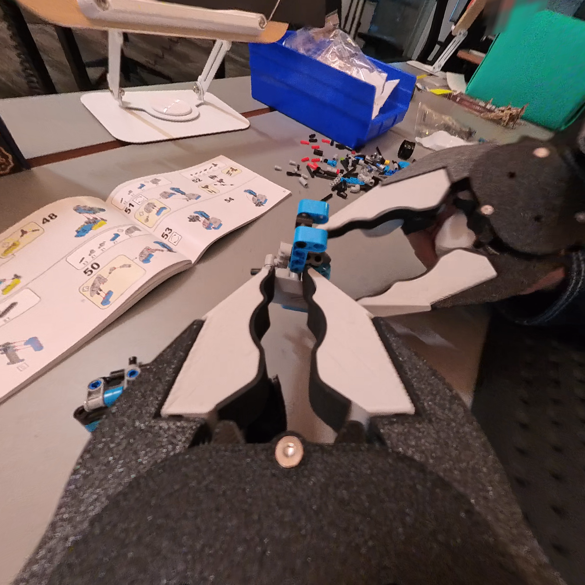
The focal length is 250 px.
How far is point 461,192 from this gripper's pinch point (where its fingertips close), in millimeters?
118

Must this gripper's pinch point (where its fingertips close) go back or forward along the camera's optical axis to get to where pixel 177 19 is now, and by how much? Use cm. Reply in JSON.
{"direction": "forward", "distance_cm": 11.6}

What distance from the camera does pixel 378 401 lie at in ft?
0.215

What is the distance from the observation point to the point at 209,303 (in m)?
0.219

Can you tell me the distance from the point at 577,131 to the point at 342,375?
0.183 metres

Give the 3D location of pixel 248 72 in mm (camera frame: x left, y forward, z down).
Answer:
(461, 2555, -2295)

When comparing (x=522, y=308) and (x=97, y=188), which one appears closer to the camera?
(x=522, y=308)

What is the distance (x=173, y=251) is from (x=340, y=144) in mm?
397

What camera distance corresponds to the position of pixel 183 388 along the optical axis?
0.068 meters

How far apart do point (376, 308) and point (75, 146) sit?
413 mm

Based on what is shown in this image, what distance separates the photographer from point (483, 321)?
275 millimetres

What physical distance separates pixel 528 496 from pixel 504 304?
182 millimetres

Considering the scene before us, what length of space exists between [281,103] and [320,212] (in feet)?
1.713

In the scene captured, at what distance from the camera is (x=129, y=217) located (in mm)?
255

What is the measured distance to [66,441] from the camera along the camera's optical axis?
0.146 metres

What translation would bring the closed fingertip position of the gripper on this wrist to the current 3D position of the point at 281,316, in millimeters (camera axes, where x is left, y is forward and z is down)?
(10, 73, 37)

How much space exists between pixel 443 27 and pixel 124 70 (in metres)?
5.721

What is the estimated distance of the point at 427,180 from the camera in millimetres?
163

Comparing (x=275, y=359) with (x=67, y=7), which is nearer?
(x=275, y=359)

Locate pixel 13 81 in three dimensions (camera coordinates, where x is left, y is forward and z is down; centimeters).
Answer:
(191.4, 168.3, -144.4)

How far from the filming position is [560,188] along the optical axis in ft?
0.456

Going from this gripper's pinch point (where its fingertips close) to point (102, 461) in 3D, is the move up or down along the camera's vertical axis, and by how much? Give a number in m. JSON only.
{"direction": "down", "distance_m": 0.051}

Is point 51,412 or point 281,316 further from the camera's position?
point 281,316

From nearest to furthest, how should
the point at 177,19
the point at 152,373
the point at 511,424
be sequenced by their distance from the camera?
the point at 152,373
the point at 511,424
the point at 177,19

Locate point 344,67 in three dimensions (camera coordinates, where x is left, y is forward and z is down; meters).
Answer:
(-0.099, 0.466, -0.427)

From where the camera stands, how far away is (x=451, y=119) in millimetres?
634

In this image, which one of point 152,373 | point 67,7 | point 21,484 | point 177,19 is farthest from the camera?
point 177,19
